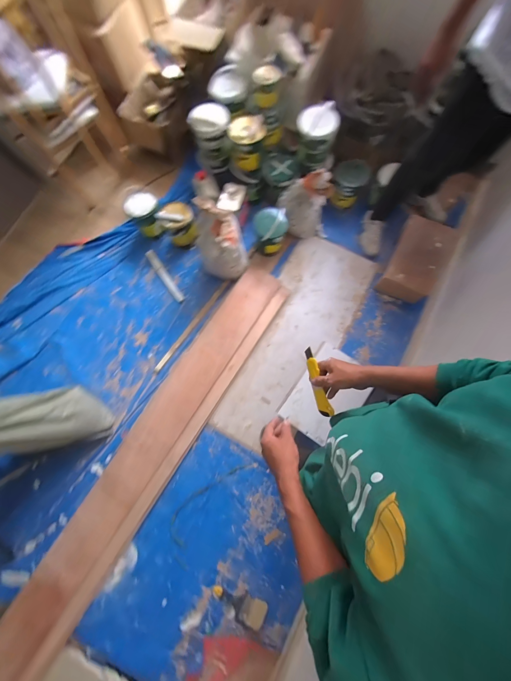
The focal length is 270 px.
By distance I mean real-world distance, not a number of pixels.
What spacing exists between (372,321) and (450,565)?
4.932 ft

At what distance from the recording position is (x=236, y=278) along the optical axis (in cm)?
159.5

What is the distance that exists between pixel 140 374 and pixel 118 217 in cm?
113.3

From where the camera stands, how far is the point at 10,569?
1.291 meters

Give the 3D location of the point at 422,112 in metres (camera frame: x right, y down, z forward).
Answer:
(0.831, -1.134, 1.364)

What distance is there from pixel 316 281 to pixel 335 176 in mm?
620

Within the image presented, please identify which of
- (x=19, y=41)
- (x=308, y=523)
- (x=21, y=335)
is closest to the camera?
(x=308, y=523)

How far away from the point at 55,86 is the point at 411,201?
6.415 feet

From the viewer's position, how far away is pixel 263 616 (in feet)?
4.073

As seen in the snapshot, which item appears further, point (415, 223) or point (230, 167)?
point (230, 167)

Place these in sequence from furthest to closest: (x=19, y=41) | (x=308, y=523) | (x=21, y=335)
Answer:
(x=21, y=335) → (x=19, y=41) → (x=308, y=523)

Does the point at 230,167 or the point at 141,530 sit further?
the point at 230,167

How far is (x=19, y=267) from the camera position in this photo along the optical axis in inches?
67.78

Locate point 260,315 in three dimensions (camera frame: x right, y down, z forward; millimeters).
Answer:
(31, -148, 1656)

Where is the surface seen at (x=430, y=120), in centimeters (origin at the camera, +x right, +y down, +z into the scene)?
(91.6, -115.3, 143.8)

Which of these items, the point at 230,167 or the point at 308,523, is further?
the point at 230,167

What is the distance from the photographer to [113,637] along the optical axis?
49.48 inches

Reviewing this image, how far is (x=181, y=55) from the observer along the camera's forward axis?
1.494 metres

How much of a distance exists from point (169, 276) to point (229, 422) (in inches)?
36.85

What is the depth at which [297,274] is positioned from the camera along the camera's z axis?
1.607 m

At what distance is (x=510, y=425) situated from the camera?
202 mm

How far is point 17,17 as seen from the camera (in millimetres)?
1238

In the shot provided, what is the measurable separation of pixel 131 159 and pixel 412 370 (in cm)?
193.2
